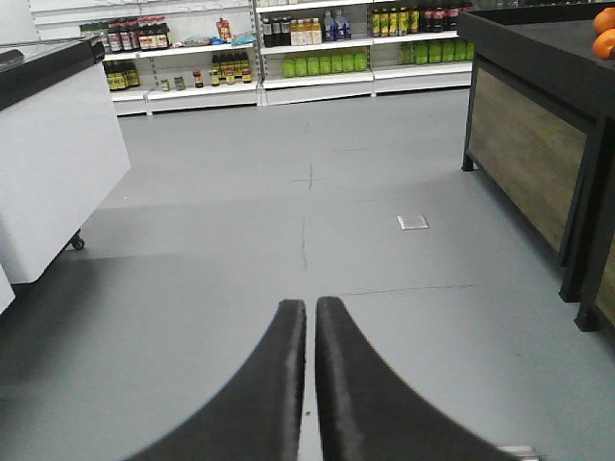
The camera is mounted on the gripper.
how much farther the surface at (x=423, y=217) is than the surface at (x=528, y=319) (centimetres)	62
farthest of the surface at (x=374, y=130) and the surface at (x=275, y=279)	surface at (x=374, y=130)
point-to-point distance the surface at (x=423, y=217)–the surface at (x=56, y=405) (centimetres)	151
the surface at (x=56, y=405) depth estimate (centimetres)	133
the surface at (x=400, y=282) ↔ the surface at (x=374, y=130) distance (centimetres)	171
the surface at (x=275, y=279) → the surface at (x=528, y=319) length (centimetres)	86
